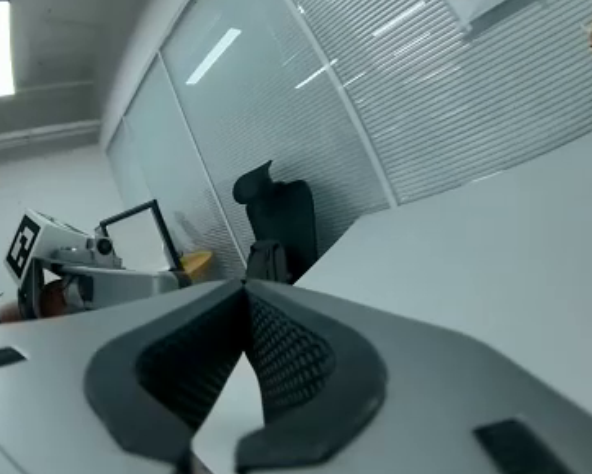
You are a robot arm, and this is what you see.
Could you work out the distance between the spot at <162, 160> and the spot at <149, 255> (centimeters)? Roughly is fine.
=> Straight line: 110cm.
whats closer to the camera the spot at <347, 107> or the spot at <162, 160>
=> It looks like the spot at <347, 107> is nearer.
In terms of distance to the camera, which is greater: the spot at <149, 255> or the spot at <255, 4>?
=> The spot at <149, 255> is the more distant one.
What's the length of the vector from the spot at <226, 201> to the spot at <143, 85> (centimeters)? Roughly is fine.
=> About 150cm, straight-line.
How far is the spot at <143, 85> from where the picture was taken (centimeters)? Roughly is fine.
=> Looks like 176cm.
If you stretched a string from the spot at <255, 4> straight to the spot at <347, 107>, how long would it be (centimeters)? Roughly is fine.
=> That's roughly 78cm.
